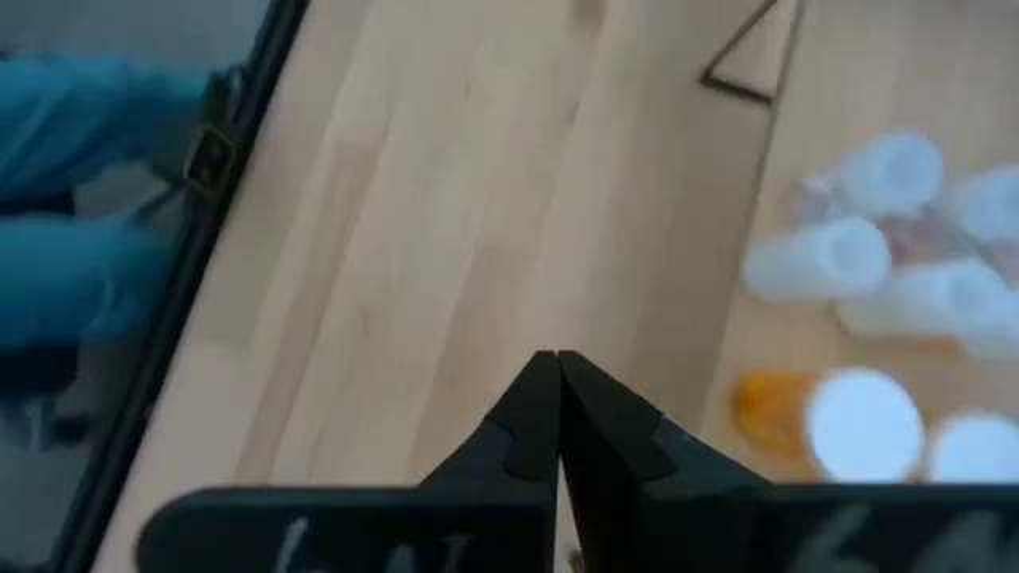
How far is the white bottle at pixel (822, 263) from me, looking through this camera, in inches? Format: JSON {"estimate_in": 8.3}
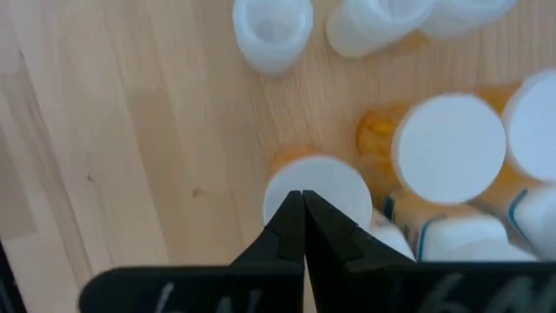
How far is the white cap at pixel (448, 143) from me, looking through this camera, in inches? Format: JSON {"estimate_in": 4.3}
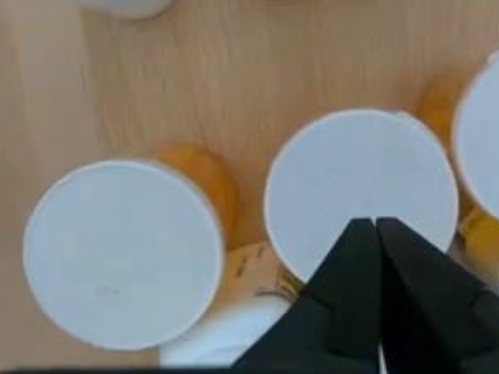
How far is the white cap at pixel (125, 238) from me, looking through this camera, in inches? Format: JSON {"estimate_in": 5.2}
